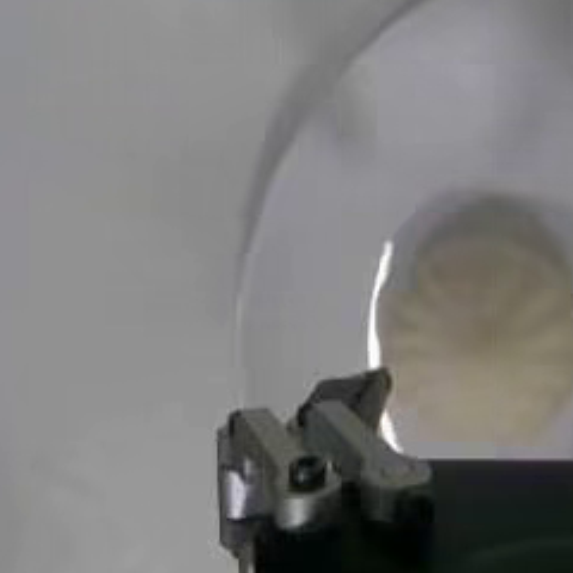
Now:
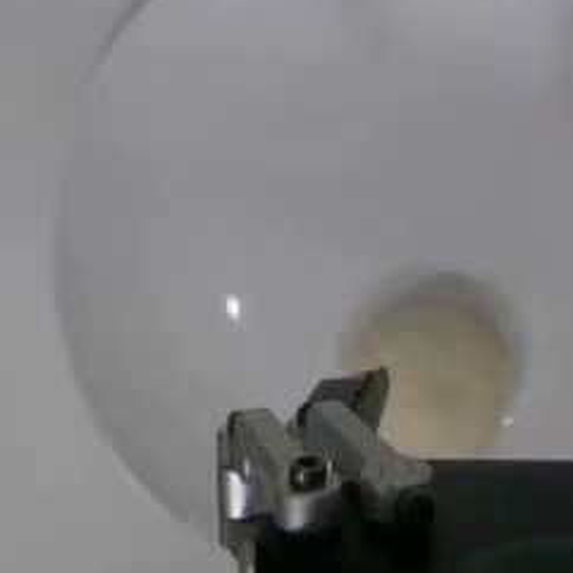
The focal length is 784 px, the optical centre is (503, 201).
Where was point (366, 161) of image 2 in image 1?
[568, 244]
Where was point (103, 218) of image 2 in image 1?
[296, 361]
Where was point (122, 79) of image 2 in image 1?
[291, 206]
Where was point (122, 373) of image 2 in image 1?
hidden
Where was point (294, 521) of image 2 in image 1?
on the gripper
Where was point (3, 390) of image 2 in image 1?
[221, 558]
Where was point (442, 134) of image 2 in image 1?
out of view
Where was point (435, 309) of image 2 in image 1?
out of view
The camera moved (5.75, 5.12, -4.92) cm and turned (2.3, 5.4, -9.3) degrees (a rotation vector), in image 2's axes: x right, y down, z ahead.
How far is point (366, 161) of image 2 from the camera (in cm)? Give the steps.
Match in image 1: (568, 244)
Lens distortion: small
Corrected for the turn = (568, 244) rotated by (-2.3, -5.4, 9.3) degrees = (484, 279)
Shift in x = 484 - 366 = 118 px
Pixels from centre = 484 - 503 = -19 px
Depth = (focal length · move right - pixels from centre · move ahead) / shift = (784 · 5.75 - (-19) · (-4.92)) / 118 = (4508 - 93.48) / 118 = 4414.52 / 118 = 37.4 cm
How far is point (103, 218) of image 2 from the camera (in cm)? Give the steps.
Match in image 1: (296, 361)
Lens distortion: small
Corrected for the turn = (296, 361) rotated by (-2.3, -5.4, 9.3) degrees = (186, 356)
Shift in y = 356 - 218 = 138 px
Pixels from centre = 356 - 201 = 155 px
Depth = (focal length · move down - pixels from centre · move ahead) / shift = (784 · 5.12 - 155 · (-4.92)) / 138 = (4014.08 - (-762.6)) / 138 = 4776.68 / 138 = 34.6 cm
